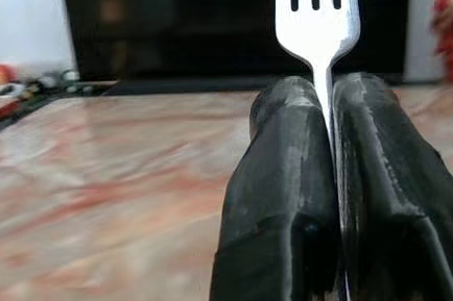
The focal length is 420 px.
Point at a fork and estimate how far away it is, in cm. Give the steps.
Location: (316, 35)
Edges: (275, 26), (359, 24)
Apparent size = √((359 - 275)² + (26 - 24)²) = 84 px
True size ≈ 2.2 cm
Distance = focal length · true size / apparent size = 420 · 2.2 / 84 = 11.0 cm
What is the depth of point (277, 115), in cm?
7.8
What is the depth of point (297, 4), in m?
0.121
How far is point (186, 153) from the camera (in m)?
0.595
